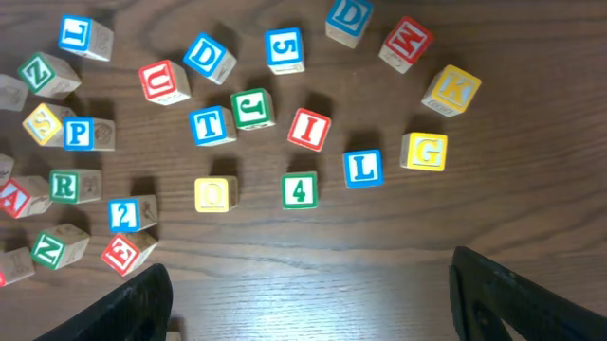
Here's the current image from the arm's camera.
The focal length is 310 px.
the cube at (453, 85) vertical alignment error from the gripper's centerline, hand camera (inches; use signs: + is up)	1.1
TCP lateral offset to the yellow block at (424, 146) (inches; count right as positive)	4.0
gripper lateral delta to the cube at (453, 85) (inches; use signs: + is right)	4.9
